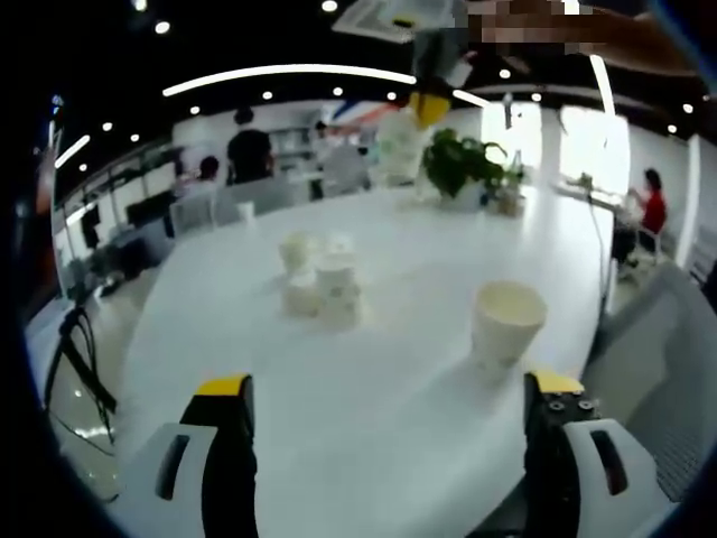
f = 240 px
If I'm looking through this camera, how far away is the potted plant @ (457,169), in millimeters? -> 734 mm, roughly.
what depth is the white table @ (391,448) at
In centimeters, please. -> I'd estimate 16.5 cm.
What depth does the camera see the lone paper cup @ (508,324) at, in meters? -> 0.170 m from the camera.
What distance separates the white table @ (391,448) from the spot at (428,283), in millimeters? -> They're about 282 mm apart.
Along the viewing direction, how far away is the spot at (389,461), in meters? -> About 0.154 m.
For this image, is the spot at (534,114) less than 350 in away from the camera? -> Yes.
